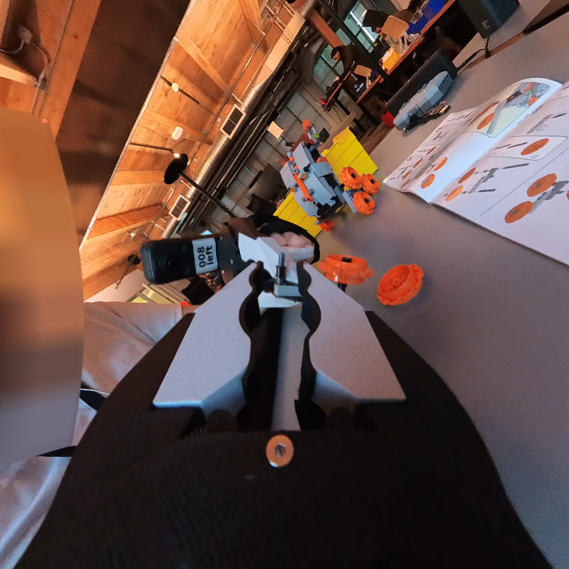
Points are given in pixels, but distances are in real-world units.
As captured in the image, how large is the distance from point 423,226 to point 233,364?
23.7 centimetres

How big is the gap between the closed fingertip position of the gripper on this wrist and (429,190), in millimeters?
203

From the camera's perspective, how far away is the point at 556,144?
161 mm

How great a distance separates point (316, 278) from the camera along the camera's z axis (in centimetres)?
11.5

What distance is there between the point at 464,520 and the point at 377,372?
3.3 centimetres

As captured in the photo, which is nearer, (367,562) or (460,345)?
(367,562)

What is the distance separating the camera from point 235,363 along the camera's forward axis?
7.4 centimetres

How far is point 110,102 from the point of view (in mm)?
2392

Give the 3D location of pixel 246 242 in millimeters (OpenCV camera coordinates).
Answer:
(-35, -39, 222)

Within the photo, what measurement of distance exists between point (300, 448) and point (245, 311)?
5.6 cm

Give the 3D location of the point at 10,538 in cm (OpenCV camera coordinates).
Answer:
(-22.6, 20.9, 19.7)

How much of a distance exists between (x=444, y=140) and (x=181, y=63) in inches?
220.33

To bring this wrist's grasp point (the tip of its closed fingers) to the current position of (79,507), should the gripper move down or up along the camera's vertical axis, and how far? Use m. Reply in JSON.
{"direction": "down", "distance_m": 0.056}

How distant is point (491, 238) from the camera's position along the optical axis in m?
0.16

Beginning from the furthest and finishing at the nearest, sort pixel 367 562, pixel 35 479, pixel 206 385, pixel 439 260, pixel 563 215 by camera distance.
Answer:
1. pixel 35 479
2. pixel 439 260
3. pixel 563 215
4. pixel 206 385
5. pixel 367 562

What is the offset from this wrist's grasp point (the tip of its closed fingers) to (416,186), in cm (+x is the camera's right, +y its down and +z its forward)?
(14.9, -9.7, 11.5)

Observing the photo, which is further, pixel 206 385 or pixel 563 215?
pixel 563 215

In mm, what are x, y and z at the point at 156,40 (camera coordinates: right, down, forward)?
(-1169, -2229, 2178)

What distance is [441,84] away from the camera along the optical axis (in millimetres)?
422

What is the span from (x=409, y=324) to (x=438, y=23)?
3.12 m

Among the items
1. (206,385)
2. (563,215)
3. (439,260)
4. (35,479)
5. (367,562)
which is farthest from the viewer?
(35,479)

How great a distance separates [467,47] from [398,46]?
326.6cm

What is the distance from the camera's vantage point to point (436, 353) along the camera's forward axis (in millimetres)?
143

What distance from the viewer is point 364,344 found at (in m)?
0.08

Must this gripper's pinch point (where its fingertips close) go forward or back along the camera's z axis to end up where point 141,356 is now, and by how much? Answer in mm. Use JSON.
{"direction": "forward", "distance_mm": 217}

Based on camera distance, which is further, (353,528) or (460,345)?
(460,345)

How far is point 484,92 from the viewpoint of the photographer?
31.1 cm
